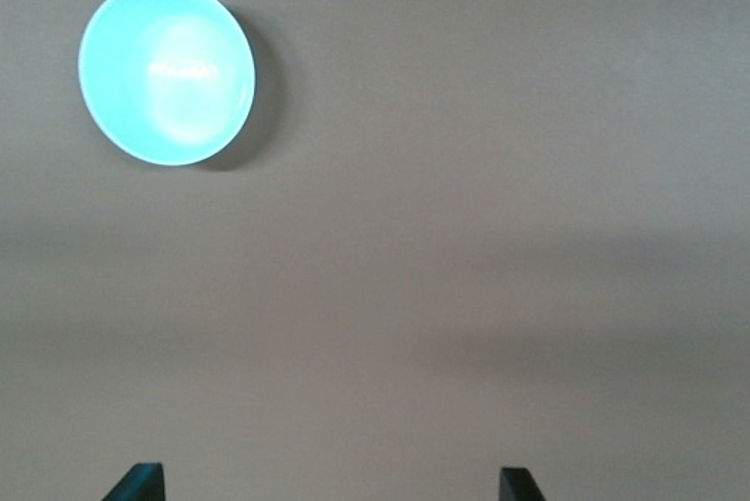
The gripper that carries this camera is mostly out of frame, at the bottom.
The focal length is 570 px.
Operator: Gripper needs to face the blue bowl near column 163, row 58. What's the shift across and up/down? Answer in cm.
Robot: 14.2 centimetres left, 18.7 centimetres up
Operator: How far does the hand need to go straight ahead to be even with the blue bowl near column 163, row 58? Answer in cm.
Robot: approximately 27.7 centimetres
